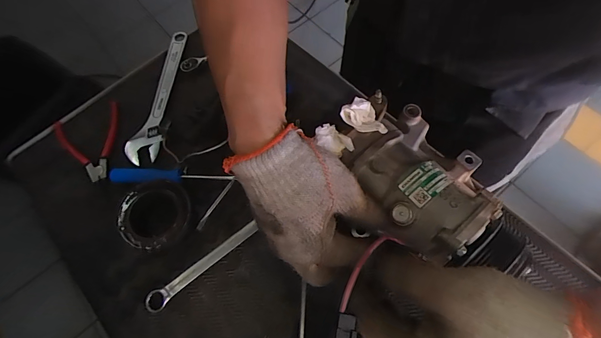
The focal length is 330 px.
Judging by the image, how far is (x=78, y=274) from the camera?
44.6 cm

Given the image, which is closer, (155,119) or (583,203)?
(155,119)

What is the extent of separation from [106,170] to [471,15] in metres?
0.466

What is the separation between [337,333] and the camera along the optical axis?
0.246 m

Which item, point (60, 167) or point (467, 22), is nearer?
point (467, 22)

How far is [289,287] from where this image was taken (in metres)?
0.399

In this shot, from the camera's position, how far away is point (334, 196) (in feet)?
0.864

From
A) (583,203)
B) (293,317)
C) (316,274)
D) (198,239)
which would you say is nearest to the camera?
(316,274)

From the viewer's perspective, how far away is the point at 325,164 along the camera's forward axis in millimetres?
268

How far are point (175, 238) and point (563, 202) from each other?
141.9cm

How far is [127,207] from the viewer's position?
0.408 m

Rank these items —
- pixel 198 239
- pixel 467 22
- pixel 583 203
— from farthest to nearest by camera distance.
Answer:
pixel 583 203
pixel 198 239
pixel 467 22

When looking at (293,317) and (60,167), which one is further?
(60,167)

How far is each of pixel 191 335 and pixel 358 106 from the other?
1.039 ft

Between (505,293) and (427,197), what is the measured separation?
10.7cm

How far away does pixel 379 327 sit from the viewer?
243 millimetres

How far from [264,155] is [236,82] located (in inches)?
2.52

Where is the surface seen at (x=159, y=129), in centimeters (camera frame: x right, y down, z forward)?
(-20.2, -5.7, 48.1)

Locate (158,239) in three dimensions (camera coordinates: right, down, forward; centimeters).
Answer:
(-17.1, 8.5, 40.2)

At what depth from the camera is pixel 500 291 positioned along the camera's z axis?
207 millimetres

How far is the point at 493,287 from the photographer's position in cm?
21.0

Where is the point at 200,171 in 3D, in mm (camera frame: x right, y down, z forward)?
(-141, 3, 473)

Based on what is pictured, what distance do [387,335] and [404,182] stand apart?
131 mm
